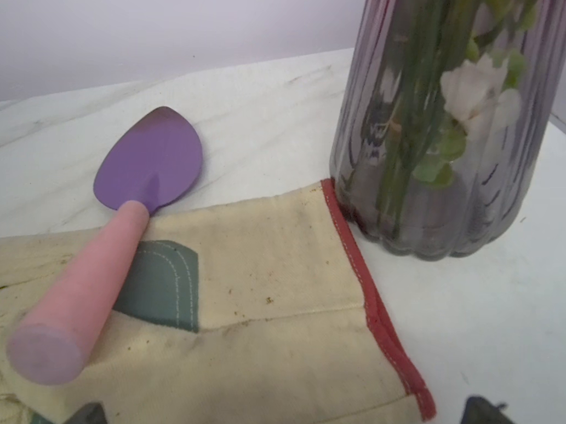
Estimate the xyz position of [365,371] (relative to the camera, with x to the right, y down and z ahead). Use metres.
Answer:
(0.033, 0.059, 0.148)

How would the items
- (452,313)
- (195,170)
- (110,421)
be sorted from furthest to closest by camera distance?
(195,170) > (452,313) > (110,421)

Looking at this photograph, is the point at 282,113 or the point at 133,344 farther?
the point at 282,113

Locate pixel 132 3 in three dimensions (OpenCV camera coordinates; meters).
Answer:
(-0.141, -0.183, 0.344)

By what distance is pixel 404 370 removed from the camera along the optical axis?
148 millimetres

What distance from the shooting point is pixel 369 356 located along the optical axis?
0.501 feet

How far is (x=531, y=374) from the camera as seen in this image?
15.5cm

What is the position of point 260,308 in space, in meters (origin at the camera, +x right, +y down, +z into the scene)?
(-0.011, 0.042, 0.172)

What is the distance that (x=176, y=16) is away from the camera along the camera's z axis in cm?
35.8

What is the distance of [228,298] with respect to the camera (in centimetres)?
17.8

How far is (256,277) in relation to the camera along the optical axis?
0.19m

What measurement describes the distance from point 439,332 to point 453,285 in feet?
0.09

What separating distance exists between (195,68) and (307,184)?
220 millimetres

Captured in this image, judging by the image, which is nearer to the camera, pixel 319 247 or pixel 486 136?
pixel 486 136

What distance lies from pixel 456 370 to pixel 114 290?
0.15 meters

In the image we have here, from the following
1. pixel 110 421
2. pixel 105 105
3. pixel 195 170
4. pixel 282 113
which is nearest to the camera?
pixel 110 421

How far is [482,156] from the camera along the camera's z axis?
16.1cm

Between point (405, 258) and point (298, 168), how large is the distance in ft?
0.31

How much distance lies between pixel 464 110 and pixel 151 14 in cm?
31.7

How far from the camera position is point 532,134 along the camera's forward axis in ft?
0.55

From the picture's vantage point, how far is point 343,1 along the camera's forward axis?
38.0 centimetres

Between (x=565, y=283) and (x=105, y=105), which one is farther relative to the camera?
(x=105, y=105)

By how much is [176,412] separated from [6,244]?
0.469 ft
